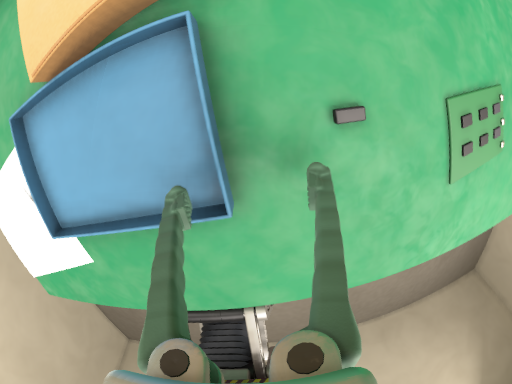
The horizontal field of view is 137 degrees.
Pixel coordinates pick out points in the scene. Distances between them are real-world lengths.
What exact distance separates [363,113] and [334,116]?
2.9 centimetres

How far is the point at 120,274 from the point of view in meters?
0.26

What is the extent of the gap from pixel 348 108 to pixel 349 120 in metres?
0.01

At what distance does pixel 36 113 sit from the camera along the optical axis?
0.15 m

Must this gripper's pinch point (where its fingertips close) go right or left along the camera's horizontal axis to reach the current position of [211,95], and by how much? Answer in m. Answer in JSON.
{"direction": "left", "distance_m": 0.031}

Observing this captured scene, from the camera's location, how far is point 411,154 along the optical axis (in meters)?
0.20

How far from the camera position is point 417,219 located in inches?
9.20

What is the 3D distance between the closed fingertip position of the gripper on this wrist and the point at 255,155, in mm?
36

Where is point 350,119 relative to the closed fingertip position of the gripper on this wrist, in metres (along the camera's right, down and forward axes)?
(0.092, -0.061, -0.001)

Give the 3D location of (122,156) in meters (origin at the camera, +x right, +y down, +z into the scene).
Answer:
(-0.134, -0.036, 0.183)

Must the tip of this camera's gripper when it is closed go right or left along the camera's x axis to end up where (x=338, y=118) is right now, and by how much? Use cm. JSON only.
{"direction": "right", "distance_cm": 8.0}

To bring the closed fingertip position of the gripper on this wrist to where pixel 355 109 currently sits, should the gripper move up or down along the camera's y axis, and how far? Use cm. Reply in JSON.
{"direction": "up", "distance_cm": 7.0}

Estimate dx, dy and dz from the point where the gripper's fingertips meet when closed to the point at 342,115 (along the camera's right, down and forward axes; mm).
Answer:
(84, -64, -2)

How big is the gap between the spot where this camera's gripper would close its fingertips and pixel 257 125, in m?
0.06

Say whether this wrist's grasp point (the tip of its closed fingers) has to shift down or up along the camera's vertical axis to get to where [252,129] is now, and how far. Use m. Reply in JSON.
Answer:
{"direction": "up", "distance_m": 0.051}

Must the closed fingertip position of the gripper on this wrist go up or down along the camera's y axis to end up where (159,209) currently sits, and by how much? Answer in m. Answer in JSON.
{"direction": "down", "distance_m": 0.023}

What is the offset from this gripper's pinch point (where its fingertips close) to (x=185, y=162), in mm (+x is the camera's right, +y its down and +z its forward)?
(-58, -23, 16)

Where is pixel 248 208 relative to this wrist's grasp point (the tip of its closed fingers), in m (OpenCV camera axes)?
(0.000, 0.021, 0.043)

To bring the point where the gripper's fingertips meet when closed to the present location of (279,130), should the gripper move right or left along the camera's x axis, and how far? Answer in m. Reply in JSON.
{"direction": "right", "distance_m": 0.028}
